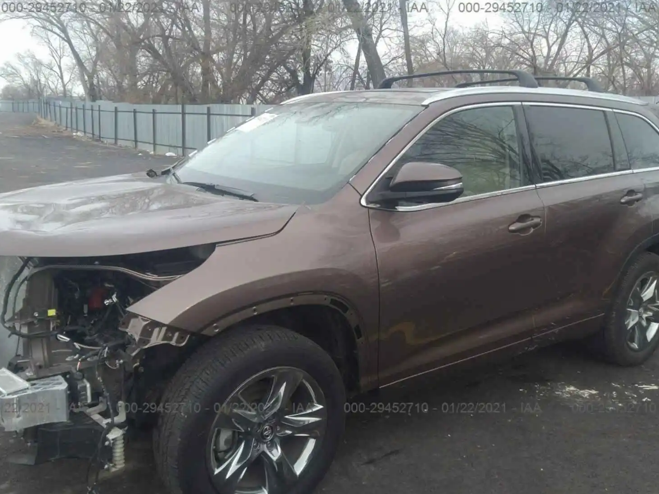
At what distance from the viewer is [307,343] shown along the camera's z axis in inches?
116

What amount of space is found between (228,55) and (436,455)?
81.0 ft

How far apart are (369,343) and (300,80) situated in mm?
25884

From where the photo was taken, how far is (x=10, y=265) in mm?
3016

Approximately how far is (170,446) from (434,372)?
1.47 meters

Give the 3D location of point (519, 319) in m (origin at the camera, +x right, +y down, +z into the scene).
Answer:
(1.08, 0.42, 3.87)

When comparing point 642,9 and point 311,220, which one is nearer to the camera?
point 311,220

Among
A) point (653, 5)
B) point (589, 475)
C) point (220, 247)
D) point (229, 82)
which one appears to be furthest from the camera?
point (229, 82)

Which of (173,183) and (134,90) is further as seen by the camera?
(134,90)

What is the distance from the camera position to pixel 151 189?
3.65 m

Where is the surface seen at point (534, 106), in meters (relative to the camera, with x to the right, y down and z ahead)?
(1.24, -0.85, 4.09)

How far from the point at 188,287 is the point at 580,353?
346 centimetres

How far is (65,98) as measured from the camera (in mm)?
66269

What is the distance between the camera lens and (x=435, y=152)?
354cm

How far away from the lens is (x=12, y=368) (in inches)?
114

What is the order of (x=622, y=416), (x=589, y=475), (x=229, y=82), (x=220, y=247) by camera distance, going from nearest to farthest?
(x=220, y=247) < (x=589, y=475) < (x=622, y=416) < (x=229, y=82)

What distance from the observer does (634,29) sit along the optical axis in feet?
76.1

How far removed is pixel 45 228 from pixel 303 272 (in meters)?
1.06

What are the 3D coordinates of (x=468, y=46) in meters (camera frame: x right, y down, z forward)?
(5.72, -8.24, 27.91)

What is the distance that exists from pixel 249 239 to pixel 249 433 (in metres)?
0.83

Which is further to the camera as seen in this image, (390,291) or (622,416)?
(622,416)

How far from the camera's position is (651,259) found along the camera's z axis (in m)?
4.68

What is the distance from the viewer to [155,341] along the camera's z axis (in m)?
2.58
